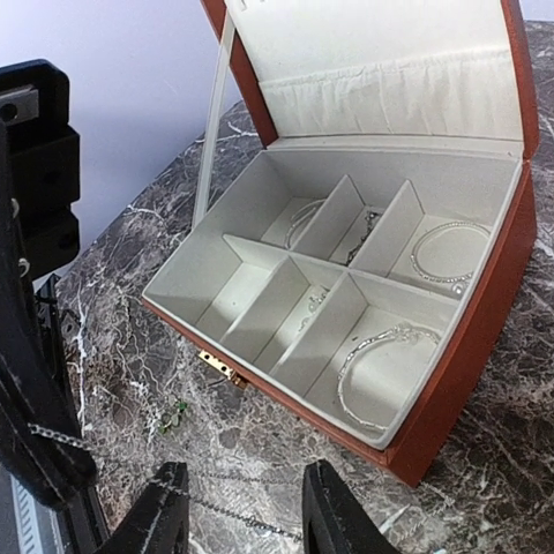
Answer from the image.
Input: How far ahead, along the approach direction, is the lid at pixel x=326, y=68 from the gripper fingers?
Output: About 235 mm.
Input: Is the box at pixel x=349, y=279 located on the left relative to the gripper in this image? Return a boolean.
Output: False
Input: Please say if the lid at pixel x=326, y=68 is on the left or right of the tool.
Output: Right.
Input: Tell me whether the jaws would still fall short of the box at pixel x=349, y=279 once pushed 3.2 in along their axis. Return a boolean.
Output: True
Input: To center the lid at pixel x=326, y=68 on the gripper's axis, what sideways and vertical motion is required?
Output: 58 mm right, 114 mm up.
